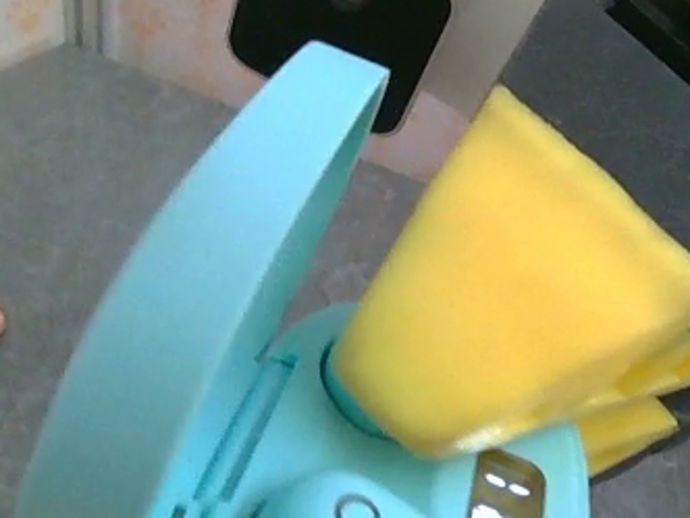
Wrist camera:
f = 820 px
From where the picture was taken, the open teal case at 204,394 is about 60 mm away.
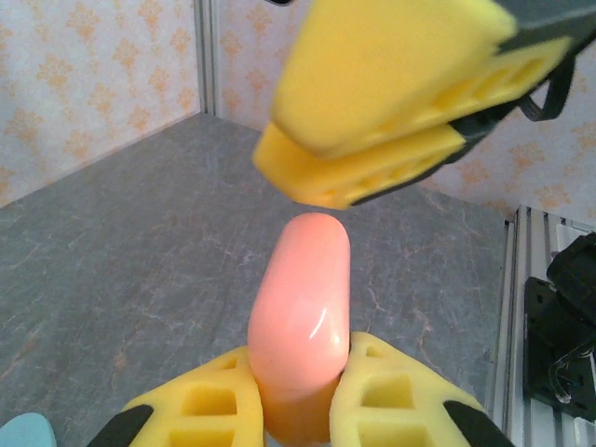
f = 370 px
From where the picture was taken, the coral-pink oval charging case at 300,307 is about 72 mm away.
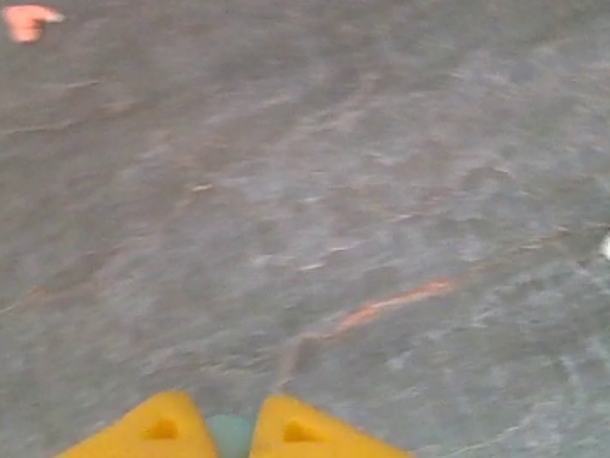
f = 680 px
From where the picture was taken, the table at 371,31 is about 308 mm away.
